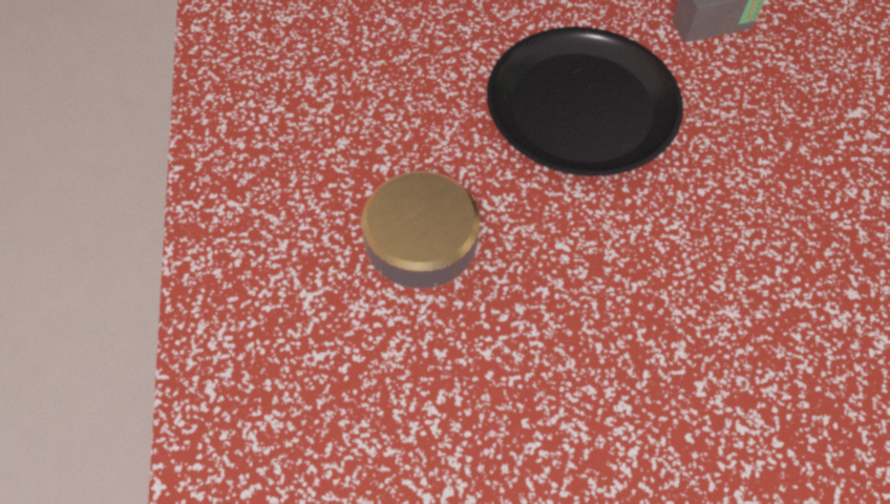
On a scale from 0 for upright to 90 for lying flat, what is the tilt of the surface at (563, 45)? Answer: roughly 64 degrees
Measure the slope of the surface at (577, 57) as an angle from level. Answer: roughly 3 degrees
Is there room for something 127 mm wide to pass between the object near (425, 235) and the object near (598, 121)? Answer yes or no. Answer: no
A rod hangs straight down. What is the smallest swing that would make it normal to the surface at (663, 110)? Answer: roughly 26 degrees
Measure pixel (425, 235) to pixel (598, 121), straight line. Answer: roughly 195 mm
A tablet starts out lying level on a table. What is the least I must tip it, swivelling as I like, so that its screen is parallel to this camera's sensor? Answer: roughly 31 degrees
